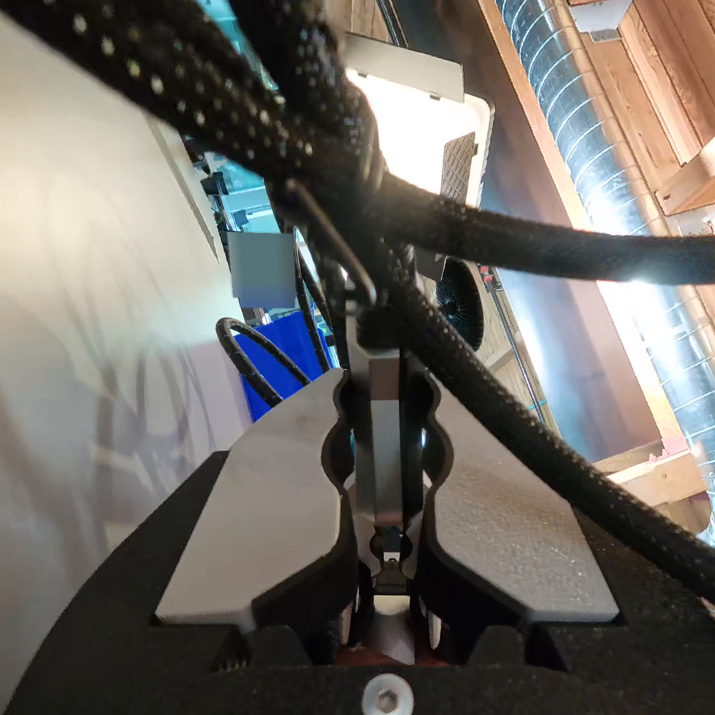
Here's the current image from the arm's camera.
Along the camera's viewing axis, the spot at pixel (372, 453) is 114 millimeters out.
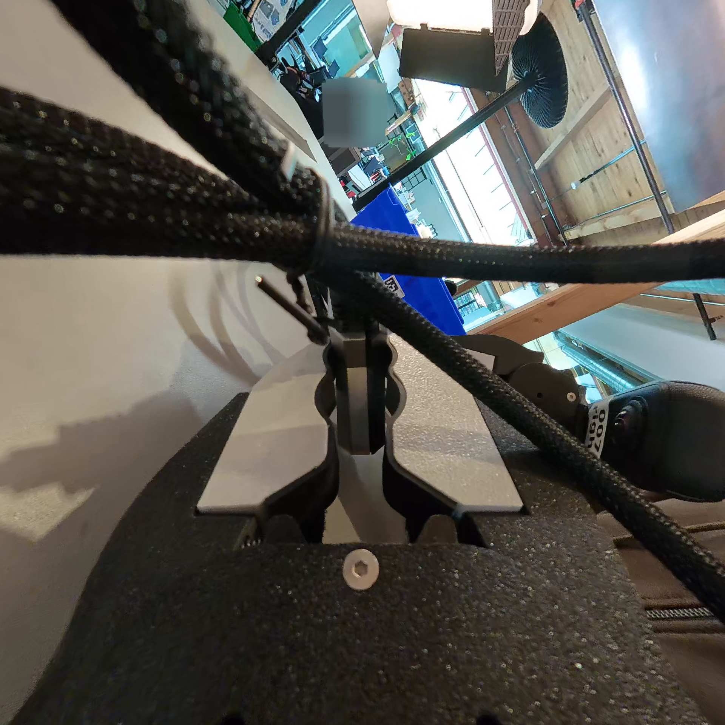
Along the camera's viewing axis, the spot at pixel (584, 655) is 41 millimeters out.
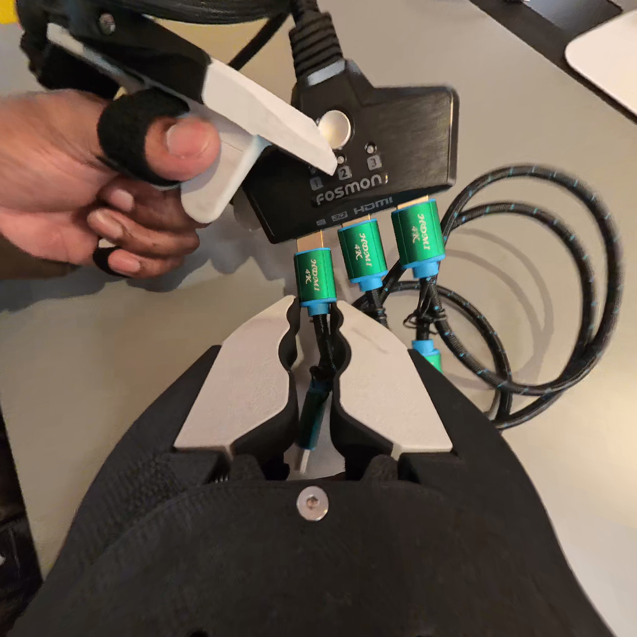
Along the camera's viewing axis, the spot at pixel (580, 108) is 253 millimeters out.
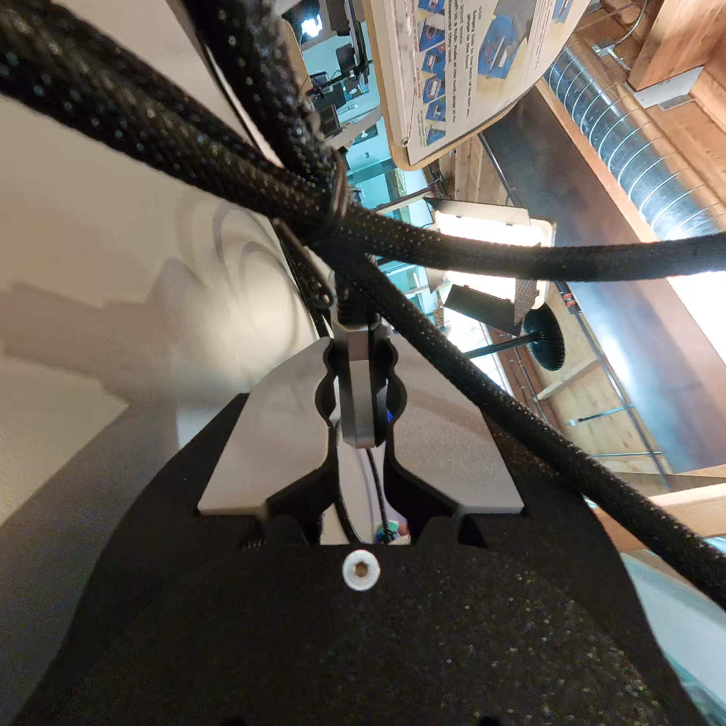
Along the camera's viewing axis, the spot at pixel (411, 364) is 106 millimeters out.
